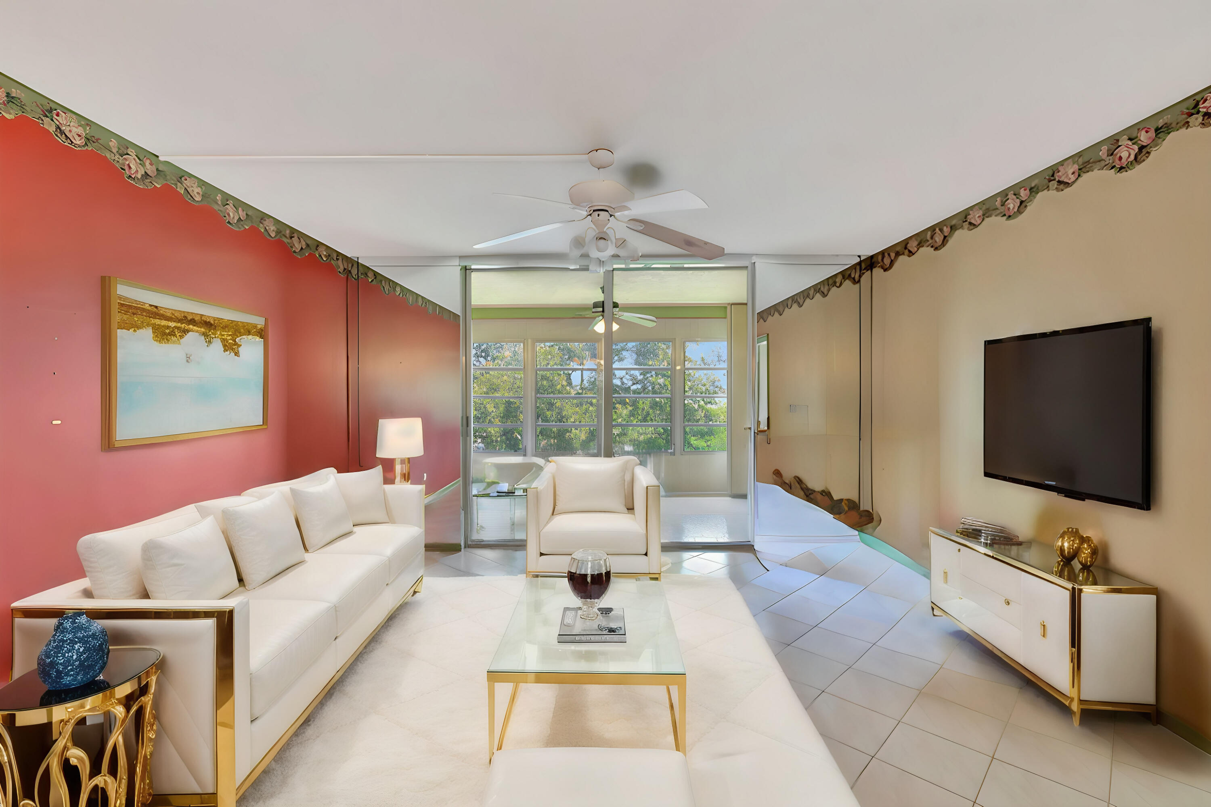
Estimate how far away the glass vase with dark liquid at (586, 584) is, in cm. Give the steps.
Endpoints: (587, 549), (587, 619)
True size ~ 28.0 cm
Size in pixels = 619 - 549 = 70 px
Focal length ~ 520 px
Distance = focal length * true size / size in pixels = 520 * 28.0 / 70 = 208.0 cm
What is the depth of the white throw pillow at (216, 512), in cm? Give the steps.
Endpoints: (234, 496), (234, 563)
True size ~ 29.3 cm
Size in pixels = 563 - 496 = 67 px
Distance = focal length * true size / size in pixels = 520 * 29.3 / 67 = 227.4 cm
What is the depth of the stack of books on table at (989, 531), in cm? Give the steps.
Endpoints: (960, 525), (1022, 544)
True size ~ 34.0 cm
Size in pixels = sqrt((1022 - 960)**2 + (544 - 525)**2) = 65 px
Distance = focal length * true size / size in pixels = 520 * 34.0 / 65 = 272.0 cm
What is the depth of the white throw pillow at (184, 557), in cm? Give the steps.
Endpoints: (141, 564), (234, 565)
True size ~ 33.1 cm
Size in pixels = sqrt((234 - 141)**2 + (565 - 564)**2) = 93 px
Distance = focal length * true size / size in pixels = 520 * 33.1 / 93 = 185.1 cm
